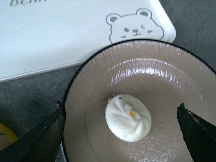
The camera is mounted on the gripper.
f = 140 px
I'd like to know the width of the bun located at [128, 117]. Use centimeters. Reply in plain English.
It measures about 5.3 centimeters.
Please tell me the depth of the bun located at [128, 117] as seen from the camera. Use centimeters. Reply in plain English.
15.6 centimeters.
